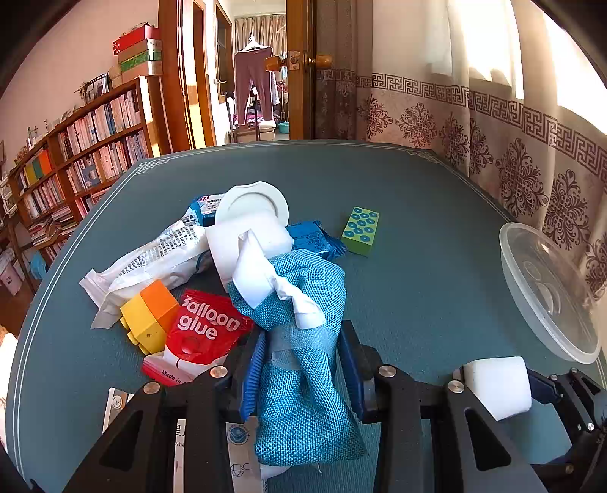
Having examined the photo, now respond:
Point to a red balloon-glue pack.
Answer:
(201, 334)

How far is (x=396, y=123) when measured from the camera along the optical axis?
54.5 centimetres

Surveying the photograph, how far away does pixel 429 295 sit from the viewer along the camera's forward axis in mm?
185

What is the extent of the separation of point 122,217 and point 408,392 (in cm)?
37.2

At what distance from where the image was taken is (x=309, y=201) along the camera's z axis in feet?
0.95

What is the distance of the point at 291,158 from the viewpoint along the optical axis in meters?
0.40

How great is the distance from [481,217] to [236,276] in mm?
378

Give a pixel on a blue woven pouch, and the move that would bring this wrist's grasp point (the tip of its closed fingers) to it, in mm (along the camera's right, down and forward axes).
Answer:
(304, 383), offset (0, 13, -44)

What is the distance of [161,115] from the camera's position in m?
0.91

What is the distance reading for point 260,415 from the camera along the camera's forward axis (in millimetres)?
76

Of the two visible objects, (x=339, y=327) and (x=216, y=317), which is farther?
(x=216, y=317)

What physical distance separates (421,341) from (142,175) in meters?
0.52

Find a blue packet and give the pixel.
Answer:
[311,239]

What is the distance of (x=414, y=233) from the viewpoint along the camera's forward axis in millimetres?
251

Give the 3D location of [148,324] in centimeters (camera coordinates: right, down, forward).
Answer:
(-9.8, 3.6, 11.9)

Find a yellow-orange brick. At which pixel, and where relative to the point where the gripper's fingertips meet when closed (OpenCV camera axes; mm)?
[150, 319], offset (-98, -2, -9)

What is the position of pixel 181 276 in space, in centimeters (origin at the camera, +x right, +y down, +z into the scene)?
(-9.7, 0.8, 16.5)

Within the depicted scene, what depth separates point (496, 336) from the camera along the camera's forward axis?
0.15 meters

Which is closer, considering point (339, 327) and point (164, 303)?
point (339, 327)

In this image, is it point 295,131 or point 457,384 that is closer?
point 457,384

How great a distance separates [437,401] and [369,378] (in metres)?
0.03

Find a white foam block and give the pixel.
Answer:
(235,243)

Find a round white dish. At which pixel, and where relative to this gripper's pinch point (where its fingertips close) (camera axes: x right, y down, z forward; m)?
[252,203], offset (-0.046, -0.090, 0.064)
